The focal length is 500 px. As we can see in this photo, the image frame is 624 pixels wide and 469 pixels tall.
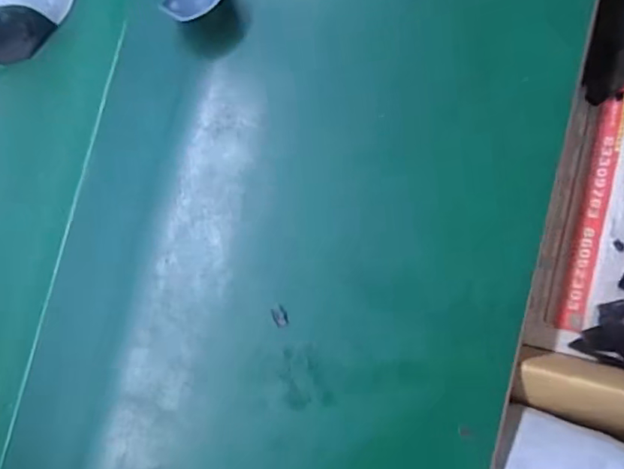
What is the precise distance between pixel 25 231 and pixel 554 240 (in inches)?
19.46

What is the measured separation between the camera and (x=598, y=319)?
0.508 meters

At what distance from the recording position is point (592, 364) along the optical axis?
500 millimetres

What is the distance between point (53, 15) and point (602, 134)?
52.1cm

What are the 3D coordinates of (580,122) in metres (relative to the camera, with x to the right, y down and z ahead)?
(0.277, -0.114, 0.543)

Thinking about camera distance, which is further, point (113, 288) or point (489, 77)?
point (113, 288)

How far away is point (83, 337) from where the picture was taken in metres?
0.367

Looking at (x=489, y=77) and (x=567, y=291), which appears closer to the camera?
(x=489, y=77)

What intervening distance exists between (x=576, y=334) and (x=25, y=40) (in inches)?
21.59

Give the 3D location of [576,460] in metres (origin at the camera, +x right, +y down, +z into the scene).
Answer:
(0.183, 0.158, 0.348)

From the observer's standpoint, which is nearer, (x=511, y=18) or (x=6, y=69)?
(x=511, y=18)

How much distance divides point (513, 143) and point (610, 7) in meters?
0.303

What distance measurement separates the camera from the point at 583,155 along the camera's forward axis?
541 mm

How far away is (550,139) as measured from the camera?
32.3cm

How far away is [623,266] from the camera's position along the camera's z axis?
0.519 metres

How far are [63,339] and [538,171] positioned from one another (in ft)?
1.128

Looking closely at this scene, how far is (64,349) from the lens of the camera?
1.166 feet

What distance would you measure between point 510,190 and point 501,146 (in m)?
0.029

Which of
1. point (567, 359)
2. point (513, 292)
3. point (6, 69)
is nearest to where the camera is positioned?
point (513, 292)

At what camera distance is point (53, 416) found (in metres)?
0.346

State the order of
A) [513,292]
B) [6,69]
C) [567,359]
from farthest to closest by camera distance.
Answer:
[567,359] > [6,69] > [513,292]

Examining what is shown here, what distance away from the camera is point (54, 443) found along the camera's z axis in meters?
0.345

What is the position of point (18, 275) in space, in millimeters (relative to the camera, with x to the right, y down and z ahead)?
(-217, 31, 360)
